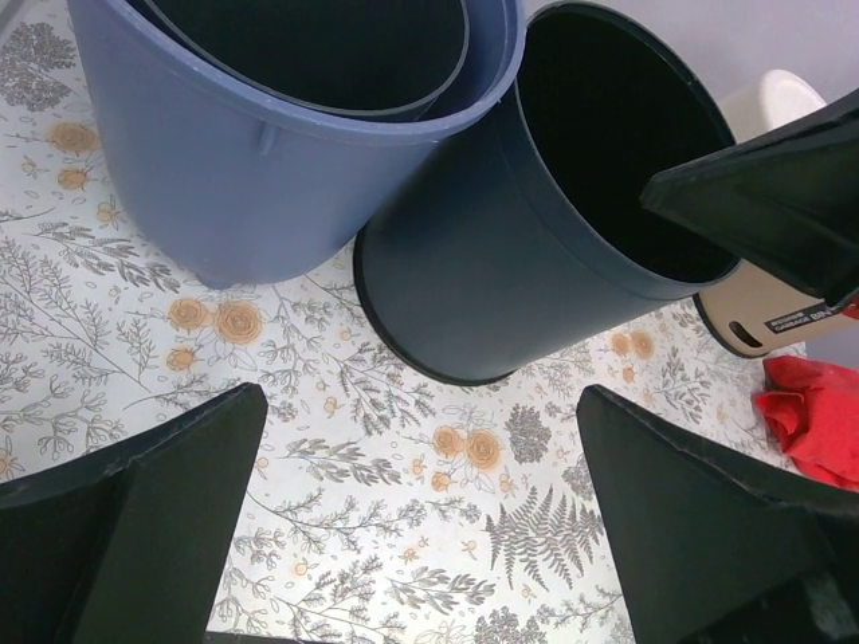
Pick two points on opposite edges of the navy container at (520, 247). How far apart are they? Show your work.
Actual size: about 33.2 cm
Opposite edges: (443, 380), (691, 71)
Apparent size = sqrt((691 - 443)^2 + (380 - 71)^2) = 396 px
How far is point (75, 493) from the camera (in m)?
0.072
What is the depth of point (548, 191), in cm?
28.8
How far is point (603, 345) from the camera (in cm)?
64.3
